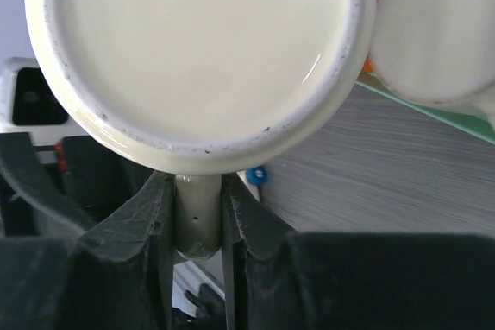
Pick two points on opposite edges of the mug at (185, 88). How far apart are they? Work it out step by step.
Actual size ≈ 8.3 cm
Edges: (51, 88), (351, 88)
Apparent size = 351 − 51 = 300 px
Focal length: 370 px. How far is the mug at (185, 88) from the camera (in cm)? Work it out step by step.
Depth = focal length × actual size / apparent size = 370 × 8.3 / 300 = 10.2 cm
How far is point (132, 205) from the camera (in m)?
0.101
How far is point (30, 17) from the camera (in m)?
0.102
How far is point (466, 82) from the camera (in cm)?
20.3
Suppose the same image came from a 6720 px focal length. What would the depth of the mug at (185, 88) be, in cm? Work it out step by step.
Depth = focal length × actual size / apparent size = 6720 × 8.3 / 300 = 185.9 cm
